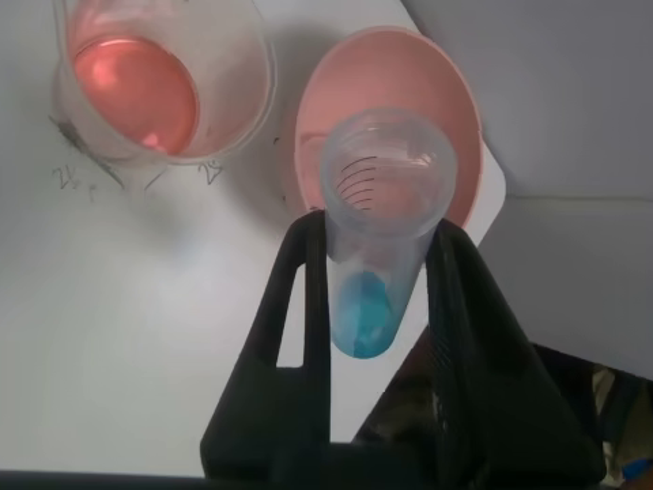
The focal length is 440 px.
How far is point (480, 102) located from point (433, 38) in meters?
0.070

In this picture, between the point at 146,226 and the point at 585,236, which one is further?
the point at 585,236

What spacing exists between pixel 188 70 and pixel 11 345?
0.597ft

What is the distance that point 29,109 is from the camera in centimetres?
23.0

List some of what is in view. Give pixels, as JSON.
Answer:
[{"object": "tube", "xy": [374, 204]}]

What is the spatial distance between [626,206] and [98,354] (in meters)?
0.424

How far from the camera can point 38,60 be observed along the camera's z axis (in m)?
0.230

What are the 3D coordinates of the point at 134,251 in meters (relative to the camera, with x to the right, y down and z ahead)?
(-0.114, 0.004, 0.263)

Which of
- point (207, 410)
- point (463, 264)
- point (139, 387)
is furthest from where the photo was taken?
point (207, 410)

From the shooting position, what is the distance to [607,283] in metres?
0.483

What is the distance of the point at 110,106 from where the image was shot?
246 millimetres

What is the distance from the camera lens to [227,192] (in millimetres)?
290

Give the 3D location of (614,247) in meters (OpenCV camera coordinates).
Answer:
(0.286, 0.002, 0.428)

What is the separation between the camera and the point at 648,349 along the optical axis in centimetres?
53.9

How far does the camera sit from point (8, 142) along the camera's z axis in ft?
0.745

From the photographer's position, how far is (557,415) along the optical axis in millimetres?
71

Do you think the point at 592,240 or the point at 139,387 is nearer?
the point at 139,387

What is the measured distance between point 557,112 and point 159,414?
36.5cm
